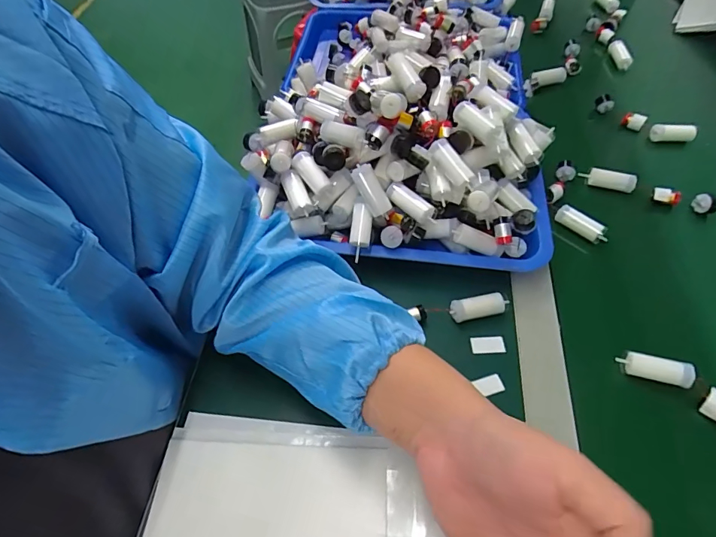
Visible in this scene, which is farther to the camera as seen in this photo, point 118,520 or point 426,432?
point 118,520

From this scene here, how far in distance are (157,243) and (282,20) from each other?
1.683m

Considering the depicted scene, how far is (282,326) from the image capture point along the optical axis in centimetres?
31.7

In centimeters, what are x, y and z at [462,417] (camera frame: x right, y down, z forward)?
(6.2, 8.7, 25.4)

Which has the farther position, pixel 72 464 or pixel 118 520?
pixel 118 520

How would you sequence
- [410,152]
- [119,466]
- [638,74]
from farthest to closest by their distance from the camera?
[638,74] > [410,152] > [119,466]

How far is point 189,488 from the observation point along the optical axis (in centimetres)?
34.3

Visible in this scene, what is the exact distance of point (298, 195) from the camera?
437 mm

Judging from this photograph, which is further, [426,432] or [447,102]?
[447,102]

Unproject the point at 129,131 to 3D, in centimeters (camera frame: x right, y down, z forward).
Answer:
(-13.3, -8.0, 25.3)

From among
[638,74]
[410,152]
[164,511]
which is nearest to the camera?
[164,511]

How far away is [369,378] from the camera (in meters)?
0.286

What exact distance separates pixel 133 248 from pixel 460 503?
250 millimetres

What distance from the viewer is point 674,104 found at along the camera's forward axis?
2.336ft

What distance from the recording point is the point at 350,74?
461mm

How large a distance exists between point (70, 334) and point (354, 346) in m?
0.160

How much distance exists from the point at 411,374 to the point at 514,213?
240mm

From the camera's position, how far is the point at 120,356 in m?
0.257

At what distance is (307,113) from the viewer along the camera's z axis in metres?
0.463

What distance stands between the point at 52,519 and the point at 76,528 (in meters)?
0.026

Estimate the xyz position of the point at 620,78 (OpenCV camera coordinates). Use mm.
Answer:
(417, -302, 681)

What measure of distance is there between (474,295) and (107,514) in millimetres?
338

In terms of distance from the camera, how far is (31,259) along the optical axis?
198 mm
